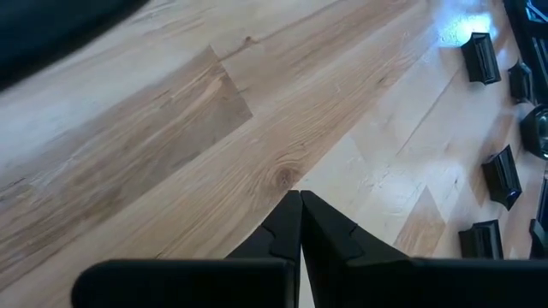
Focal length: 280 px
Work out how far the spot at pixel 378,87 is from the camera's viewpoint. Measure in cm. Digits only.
21
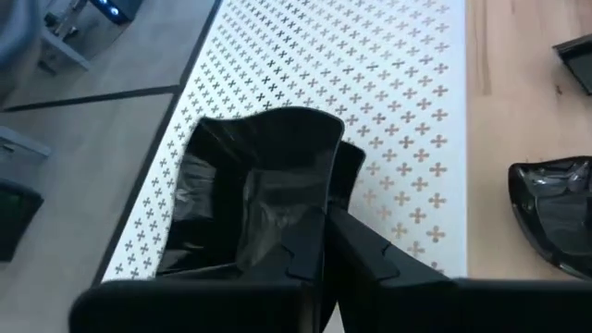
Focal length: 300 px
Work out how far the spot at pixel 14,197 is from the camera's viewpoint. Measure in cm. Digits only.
196
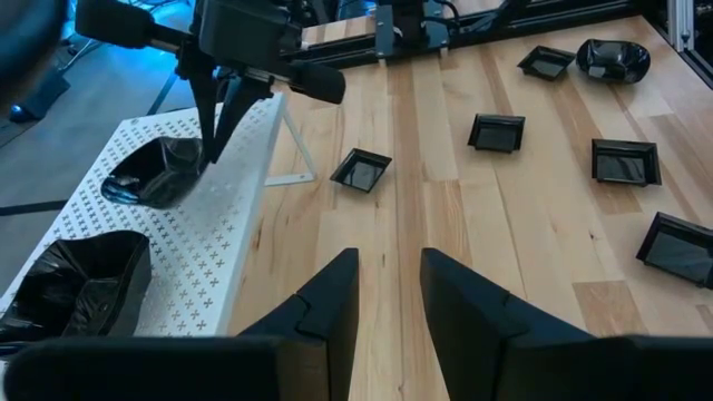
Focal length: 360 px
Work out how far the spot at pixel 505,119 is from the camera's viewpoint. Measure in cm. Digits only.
47
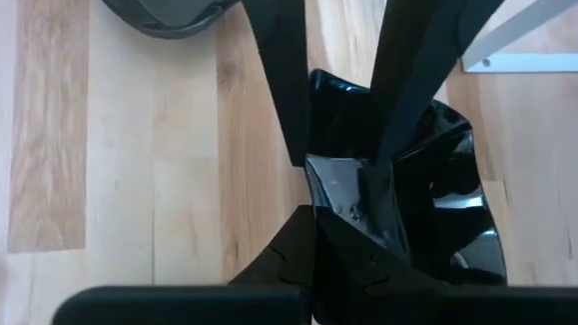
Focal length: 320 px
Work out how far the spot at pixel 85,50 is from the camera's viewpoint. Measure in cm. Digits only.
22
